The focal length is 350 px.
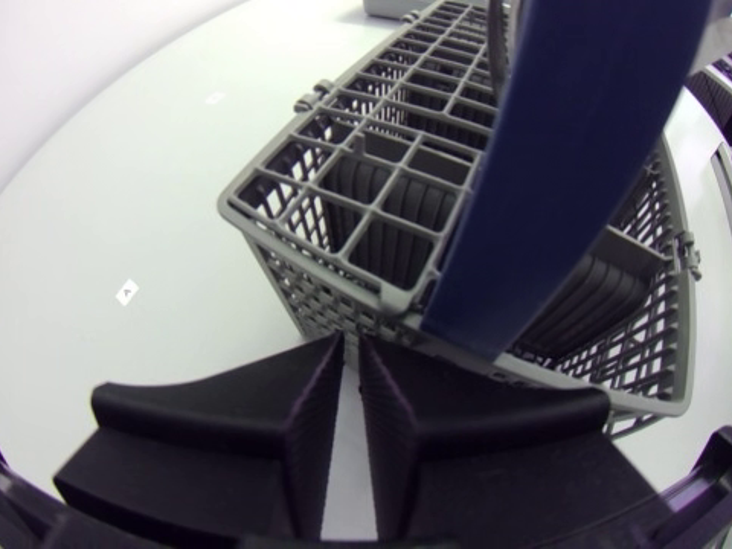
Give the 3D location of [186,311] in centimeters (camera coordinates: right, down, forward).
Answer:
(-11.4, 2.6, 20.0)

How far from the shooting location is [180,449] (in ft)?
0.135

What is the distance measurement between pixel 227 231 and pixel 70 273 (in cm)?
15.4

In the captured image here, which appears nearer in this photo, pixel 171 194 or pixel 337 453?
pixel 337 453

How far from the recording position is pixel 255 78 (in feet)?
1.090

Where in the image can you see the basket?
(380, 200)

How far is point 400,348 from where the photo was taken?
85 millimetres

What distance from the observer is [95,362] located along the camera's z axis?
18.0cm

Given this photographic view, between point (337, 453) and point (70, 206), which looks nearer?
point (337, 453)

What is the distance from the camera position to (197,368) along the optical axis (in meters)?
0.183

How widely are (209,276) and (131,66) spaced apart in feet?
1.599

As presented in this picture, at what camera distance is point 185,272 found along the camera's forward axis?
8.44 inches

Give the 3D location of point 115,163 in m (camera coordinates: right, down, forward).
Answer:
(-0.257, -0.109, 0.273)

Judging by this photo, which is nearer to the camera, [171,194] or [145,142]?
[171,194]

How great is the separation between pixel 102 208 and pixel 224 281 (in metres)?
0.164

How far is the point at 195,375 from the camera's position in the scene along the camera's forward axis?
0.181 meters

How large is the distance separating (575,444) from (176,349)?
210mm

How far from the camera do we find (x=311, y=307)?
0.122m
